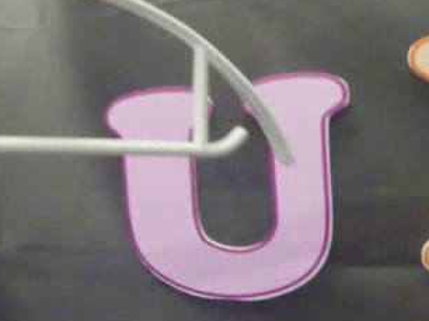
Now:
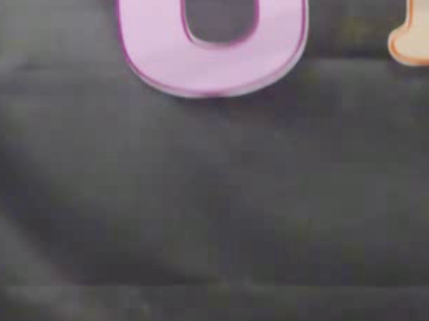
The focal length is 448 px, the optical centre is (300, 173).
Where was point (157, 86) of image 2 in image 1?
[170, 283]
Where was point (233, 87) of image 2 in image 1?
[251, 293]
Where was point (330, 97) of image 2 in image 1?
[357, 302]
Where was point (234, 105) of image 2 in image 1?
[253, 307]
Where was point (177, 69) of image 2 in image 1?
[191, 268]
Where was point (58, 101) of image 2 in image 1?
[65, 285]
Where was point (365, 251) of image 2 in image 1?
out of view
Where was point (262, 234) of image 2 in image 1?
out of view
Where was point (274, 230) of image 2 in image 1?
out of view
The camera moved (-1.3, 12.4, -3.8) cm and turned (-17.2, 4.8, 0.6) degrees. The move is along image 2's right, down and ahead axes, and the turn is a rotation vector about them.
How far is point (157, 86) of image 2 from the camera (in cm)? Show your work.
Match in image 1: (170, 283)
Lens distortion: too large to triangulate
Estimated depth ~ 56.6 cm
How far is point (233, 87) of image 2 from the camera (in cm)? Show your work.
Match in image 1: (251, 293)
Lens distortion: too large to triangulate
Estimated depth ~ 56.7 cm
